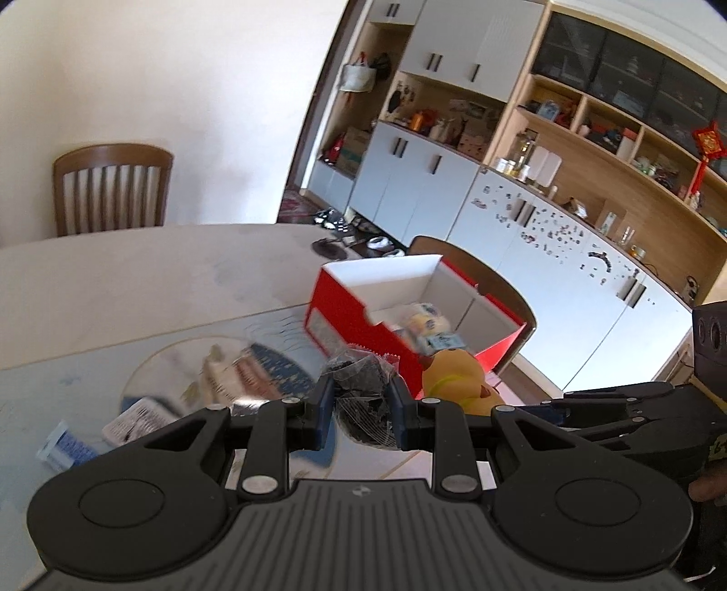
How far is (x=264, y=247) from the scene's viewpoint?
1.697 feet

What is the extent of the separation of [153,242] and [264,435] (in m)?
0.51

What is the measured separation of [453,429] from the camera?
7.7cm

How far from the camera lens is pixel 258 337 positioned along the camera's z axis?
36.5 centimetres

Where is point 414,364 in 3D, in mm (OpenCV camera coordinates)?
(52, 57, 270)

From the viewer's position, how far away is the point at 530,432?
0.240 ft

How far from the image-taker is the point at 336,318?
1.129ft

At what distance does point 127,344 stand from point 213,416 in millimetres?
316

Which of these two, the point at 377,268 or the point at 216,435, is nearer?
the point at 216,435

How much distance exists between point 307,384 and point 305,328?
9.0 centimetres

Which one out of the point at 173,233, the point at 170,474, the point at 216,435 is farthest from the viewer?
the point at 173,233

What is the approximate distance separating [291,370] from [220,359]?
0.09 metres

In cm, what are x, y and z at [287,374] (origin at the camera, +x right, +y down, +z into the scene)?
(-8.8, 8.6, 33.7)

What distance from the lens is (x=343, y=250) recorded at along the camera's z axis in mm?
583

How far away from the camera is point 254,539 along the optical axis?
38mm

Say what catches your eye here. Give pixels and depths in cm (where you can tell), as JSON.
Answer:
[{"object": "yellow toy", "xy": [455, 378]}, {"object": "white wrapper", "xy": [132, 423], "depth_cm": 21.2}, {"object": "red box", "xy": [359, 328], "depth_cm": 31.8}]

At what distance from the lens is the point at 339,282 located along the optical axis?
0.33m

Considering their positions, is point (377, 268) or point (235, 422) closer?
point (235, 422)
